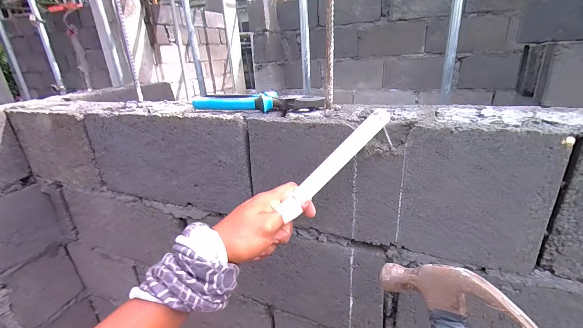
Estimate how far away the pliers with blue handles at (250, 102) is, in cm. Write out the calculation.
Edge pixels: (192, 102), (324, 102)
Actual span ≈ 22.4 cm
Apparent span = 324 - 192 = 132 px
Focal length ≈ 290 px
Distance from the camera = focal length × actual span / apparent span = 290 × 22.4 / 132 = 49.2 cm
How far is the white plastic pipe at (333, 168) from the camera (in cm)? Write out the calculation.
Edge pixels: (281, 217), (389, 112)
Actual span ≈ 18.3 cm
Apparent span = √((389 - 281)² + (217 - 112)²) = 151 px
Distance from the camera = focal length × actual span / apparent span = 290 × 18.3 / 151 = 35.1 cm
